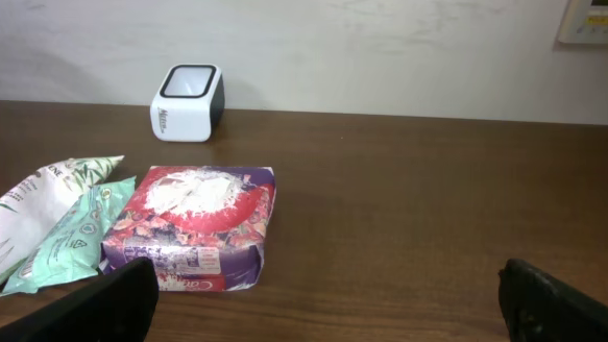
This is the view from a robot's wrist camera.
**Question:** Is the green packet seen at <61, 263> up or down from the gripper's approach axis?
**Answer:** Down.

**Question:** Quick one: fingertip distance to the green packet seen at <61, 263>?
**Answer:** 11.1 inches.

